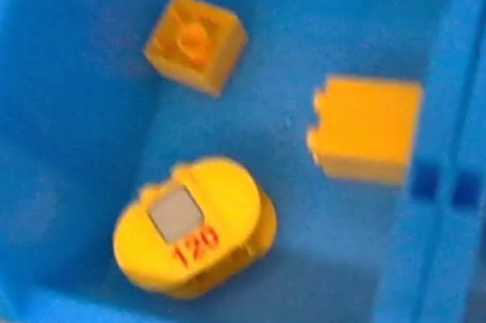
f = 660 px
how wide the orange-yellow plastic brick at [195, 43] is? ~3.7 centimeters
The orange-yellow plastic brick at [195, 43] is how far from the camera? ~29.2 centimeters
